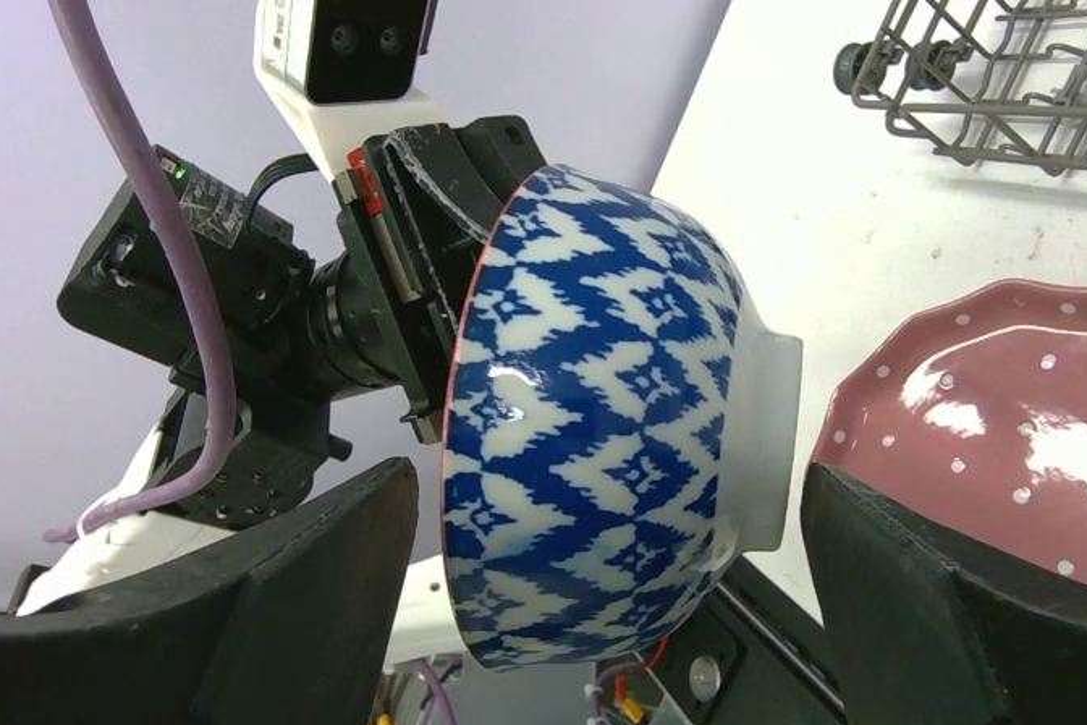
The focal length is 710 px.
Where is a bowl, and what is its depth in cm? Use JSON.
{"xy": [625, 392], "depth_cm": 11.8}
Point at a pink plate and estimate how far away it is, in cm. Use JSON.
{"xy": [1048, 416], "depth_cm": 31.4}
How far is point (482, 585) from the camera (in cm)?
12.2
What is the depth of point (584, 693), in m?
0.602
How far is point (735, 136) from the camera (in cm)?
64.5
